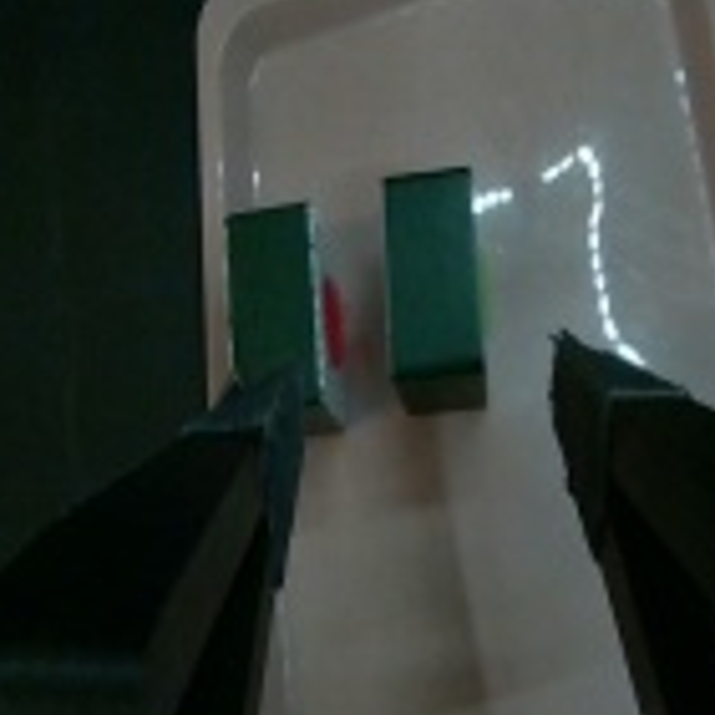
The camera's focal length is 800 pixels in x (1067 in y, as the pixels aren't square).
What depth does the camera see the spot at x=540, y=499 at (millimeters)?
205 millimeters
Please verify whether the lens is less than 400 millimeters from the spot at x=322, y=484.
yep
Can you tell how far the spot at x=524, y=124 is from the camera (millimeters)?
226 millimeters
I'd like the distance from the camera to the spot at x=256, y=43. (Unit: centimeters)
24 centimeters
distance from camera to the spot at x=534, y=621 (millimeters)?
200 millimeters
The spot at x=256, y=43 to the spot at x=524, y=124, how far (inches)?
3 inches
